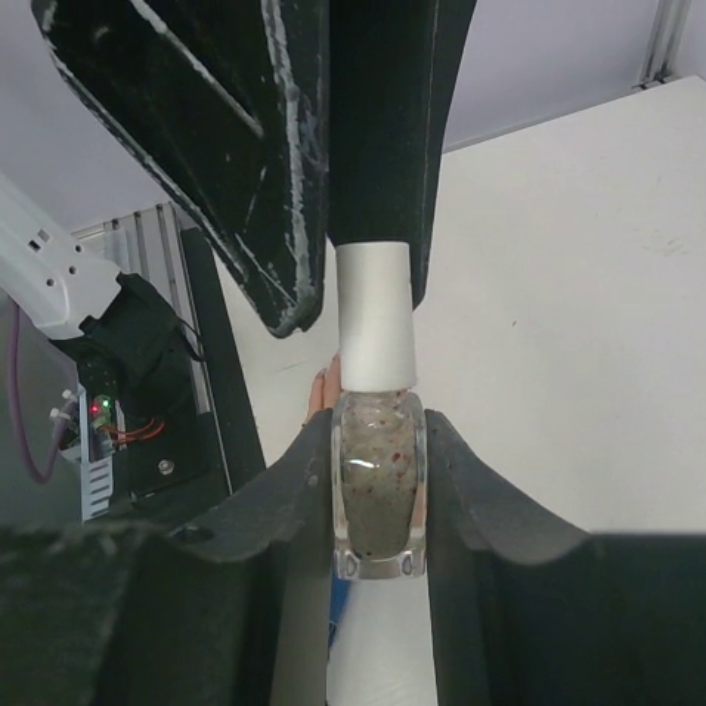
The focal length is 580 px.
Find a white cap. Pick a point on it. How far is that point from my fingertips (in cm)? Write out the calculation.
Where the fingertips would meet: at (381, 427), depth ≈ 14.9 cm
White cap: at (374, 271), depth ≈ 11.8 cm
Ahead = object depth - fingertip depth = 11.8 - 14.9 = -3.1 cm
Right of the fingertips ≈ -0.1 cm
Down from the fingertips ≈ -3.6 cm
Distance = sqrt(ahead^2 + right^2 + down^2) = sqrt((-3.1)^2 + (-0.1)^2 + (-3.6)^2) = 4.8 cm
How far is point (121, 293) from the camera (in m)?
0.453
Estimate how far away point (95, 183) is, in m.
0.710
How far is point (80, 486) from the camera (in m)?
0.524
